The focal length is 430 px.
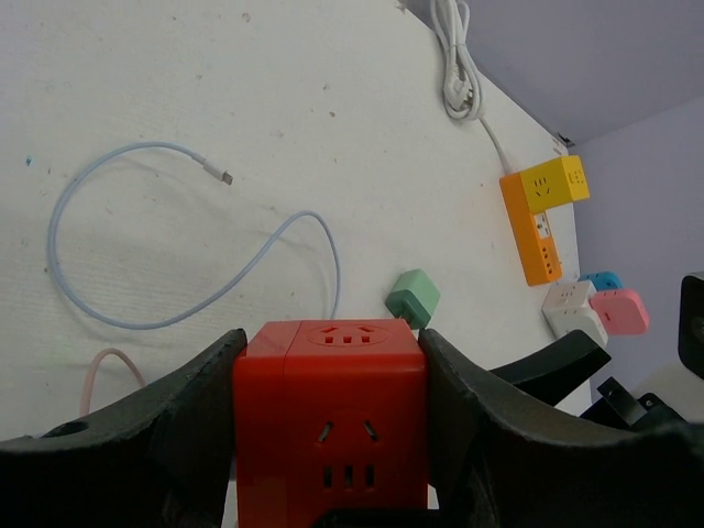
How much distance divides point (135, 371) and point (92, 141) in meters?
0.15

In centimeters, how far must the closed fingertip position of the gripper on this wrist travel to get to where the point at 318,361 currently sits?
2.5

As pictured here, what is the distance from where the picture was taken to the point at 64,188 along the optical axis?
0.25 m

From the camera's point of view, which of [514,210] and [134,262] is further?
[514,210]

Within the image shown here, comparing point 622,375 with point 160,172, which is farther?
point 622,375

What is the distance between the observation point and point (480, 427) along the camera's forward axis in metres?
0.08

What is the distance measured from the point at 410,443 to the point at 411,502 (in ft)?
0.07

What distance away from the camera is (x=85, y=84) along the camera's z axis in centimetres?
27.0

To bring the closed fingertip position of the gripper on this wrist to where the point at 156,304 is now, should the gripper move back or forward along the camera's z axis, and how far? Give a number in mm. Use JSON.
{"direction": "forward", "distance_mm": 126}

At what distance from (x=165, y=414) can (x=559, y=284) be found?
680 millimetres

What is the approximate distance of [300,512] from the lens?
4.85 inches

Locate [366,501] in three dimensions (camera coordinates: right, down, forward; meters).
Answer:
(0.002, 0.068, 0.124)

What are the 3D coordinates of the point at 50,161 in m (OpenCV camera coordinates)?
(-0.182, -0.063, 0.249)

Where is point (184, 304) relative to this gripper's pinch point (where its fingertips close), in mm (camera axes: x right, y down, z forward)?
(-109, 0, 137)

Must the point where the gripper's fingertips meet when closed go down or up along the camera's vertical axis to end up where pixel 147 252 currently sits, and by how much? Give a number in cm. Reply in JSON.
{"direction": "up", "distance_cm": 3.4}

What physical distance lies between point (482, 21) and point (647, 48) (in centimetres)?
25.1

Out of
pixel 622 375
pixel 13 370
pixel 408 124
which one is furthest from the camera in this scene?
pixel 622 375

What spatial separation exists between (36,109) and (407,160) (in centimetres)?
33.0

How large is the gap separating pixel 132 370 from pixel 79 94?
6.92 inches

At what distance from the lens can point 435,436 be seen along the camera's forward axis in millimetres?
121

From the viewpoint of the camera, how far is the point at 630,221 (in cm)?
74.3

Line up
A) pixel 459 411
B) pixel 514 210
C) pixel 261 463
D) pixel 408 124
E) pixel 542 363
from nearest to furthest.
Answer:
pixel 459 411 < pixel 261 463 < pixel 542 363 < pixel 408 124 < pixel 514 210

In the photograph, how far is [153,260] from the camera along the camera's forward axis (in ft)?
0.91

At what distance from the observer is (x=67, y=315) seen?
24.1cm

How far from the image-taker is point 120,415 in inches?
3.21

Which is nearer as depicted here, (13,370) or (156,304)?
(13,370)

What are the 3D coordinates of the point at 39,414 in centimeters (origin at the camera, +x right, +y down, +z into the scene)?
(-17.0, 7.8, 22.5)
